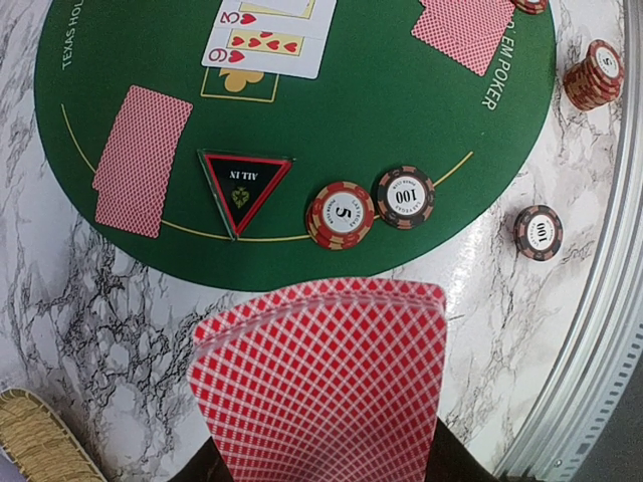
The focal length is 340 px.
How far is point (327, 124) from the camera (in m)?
0.22
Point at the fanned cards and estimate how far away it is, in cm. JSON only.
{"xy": [322, 387], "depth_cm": 6.6}
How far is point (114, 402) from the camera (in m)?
0.25
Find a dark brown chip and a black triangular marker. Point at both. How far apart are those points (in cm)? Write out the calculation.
Dark brown chip: pixel (405, 197), depth: about 21.8 cm
Black triangular marker: pixel (244, 186), depth: about 22.1 cm
Offset across the image: about 10.7 cm
Depth offset = 22.1 - 21.8 = 0.3 cm
Distance = sqrt(offset across the image^2 + depth offset^2) = sqrt(10.7^2 + 0.3^2) = 10.7 cm
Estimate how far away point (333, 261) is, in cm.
23.1
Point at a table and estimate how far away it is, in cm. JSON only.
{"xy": [69, 302], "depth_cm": 23.9}
